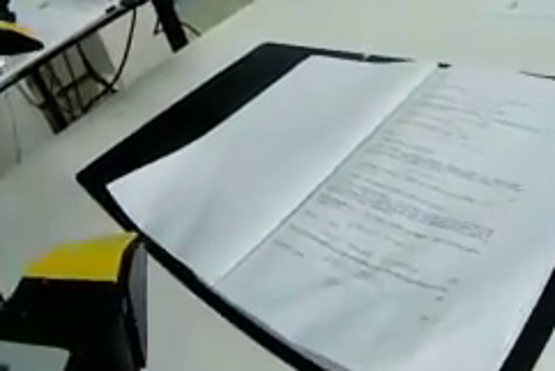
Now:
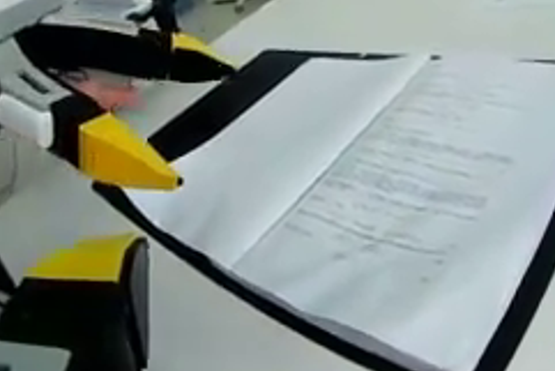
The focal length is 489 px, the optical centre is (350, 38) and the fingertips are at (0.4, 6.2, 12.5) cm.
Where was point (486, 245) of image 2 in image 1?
[490, 281]
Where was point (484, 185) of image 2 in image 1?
[491, 214]
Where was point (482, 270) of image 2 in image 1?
[485, 310]
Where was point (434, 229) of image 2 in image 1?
[434, 259]
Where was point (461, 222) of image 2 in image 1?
[465, 254]
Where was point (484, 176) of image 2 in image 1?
[492, 203]
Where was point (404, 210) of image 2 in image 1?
[403, 236]
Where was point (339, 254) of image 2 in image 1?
[332, 280]
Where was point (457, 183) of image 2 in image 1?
[461, 209]
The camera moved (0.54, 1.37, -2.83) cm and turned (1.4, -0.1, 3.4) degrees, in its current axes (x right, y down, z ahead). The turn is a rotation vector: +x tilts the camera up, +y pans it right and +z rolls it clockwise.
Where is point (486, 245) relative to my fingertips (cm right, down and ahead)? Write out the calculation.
Same point in image 1: (490, 281)
Lens distortion: too large to triangulate
Depth by eye ≈ 26.6 cm
Right of the camera ≈ 8.1 cm
Down from the camera ≈ 12.4 cm
From the fingertips = (right, down, depth) − fingertips = (8.1, 12.4, 26.6) − (0.4, 6.2, 12.5) = (7.7, 6.2, 14.1) cm
If I closed now, would that point be between the fingertips? no
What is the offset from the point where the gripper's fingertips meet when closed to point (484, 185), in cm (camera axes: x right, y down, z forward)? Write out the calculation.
Same point in image 1: (491, 214)
Lens distortion: too large to triangulate
Depth by eye ≈ 31.6 cm
Right of the camera ≈ 9.2 cm
Down from the camera ≈ 10.1 cm
From the fingertips = (right, down, depth) − fingertips = (9.2, 10.1, 31.6) − (0.4, 6.2, 12.5) = (8.8, 3.9, 19.1) cm
If I closed now, would that point be between the fingertips? no
